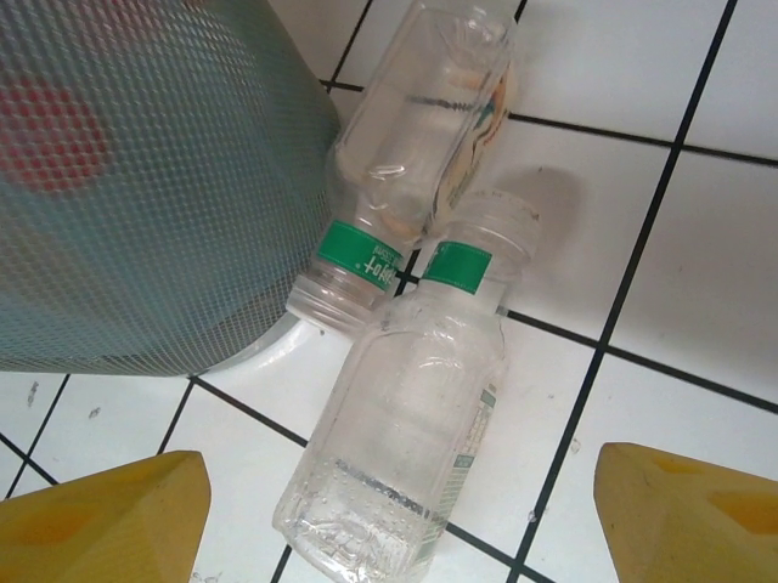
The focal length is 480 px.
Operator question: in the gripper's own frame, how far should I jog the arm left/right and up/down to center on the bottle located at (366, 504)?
Shift 1.0cm to the left and 7.1cm down.
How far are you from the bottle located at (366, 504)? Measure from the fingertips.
Estimated at 8.9cm.
